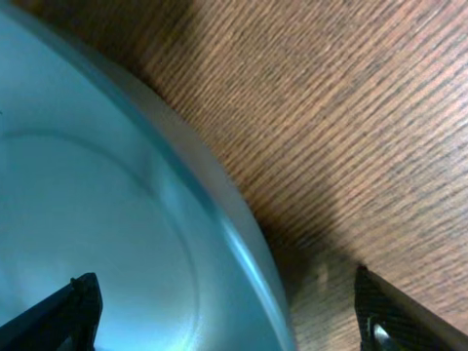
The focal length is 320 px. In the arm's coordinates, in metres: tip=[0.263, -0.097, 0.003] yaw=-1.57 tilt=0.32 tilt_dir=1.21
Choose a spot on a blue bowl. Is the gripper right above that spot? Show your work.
Blue bowl: pixel (58, 196)
Spot straight below the gripper: (231, 267)
Error right in the picture ≈ -0.069 m
Error up in the picture ≈ 0.016 m
Picture right, in the arm's axes = (cos(yaw), sin(yaw)) = (cos(-1.57), sin(-1.57)) = (0.001, -1.000)
Picture up, in the arm's axes = (-sin(yaw), cos(yaw)) = (1.000, 0.001)
Move = error right × picture right + error up × picture up = -0.069 × (0.001, -1.000) + 0.016 × (1.000, 0.001) = (0.016, 0.069) m
Goal = tip + move = (0.263, -0.097) + (0.016, 0.069) = (0.279, -0.028) m
Distance to move = √(0.016² + 0.069²) = 0.071 m
Lined up (within 0.02 m)? 0.071 ≥ 0.02, so no
